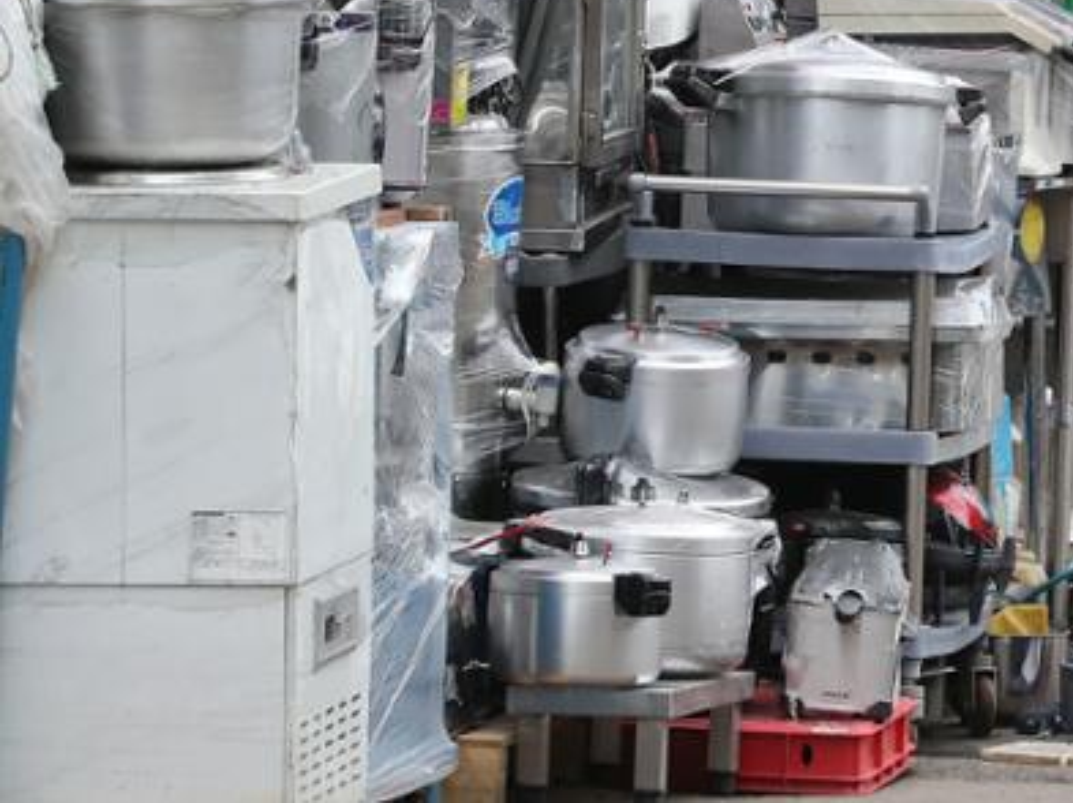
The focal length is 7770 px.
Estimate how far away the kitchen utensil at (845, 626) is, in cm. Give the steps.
Opposite edges: (845, 537), (845, 715)
Actual size ≈ 35.3 cm
Apparent size = 715 - 537 = 178 px
Distance from the camera = focal length · actual size / apparent size = 7770 · 35.3 / 178 = 1540.9 cm
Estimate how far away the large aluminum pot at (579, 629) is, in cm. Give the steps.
Opposite edges: (486, 612), (669, 612)
Actual size ≈ 33.8 cm
Apparent size = 669 - 486 = 183 px
Distance from the camera = focal length · actual size / apparent size = 7770 · 33.8 / 183 = 1435.1 cm
